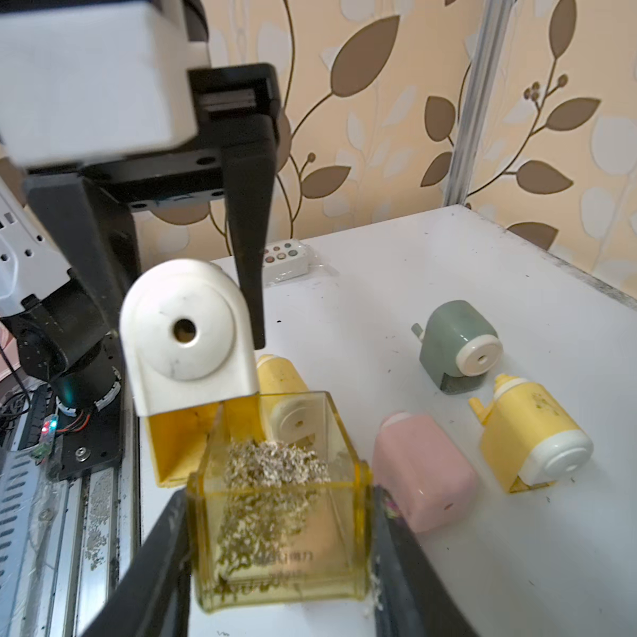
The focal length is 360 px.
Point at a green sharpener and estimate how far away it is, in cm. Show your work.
Pixel: (459, 345)
Opposite edges: (426, 371), (489, 323)
Size in the image = sqrt((489 - 426)^2 + (371 - 323)^2) = 79 px
Actual size ≈ 8.7 cm
Distance from the camera = focal length * actual size / size in the image = 360 * 8.7 / 79 = 39.6 cm
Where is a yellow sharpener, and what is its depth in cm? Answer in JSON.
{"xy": [528, 436], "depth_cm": 29.1}
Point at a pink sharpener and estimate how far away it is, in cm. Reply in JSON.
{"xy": [424, 475], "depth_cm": 26.6}
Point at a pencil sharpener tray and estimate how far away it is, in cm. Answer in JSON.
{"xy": [277, 551], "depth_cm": 8.5}
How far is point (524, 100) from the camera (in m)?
0.619
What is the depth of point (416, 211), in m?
0.819
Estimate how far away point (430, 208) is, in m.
0.824
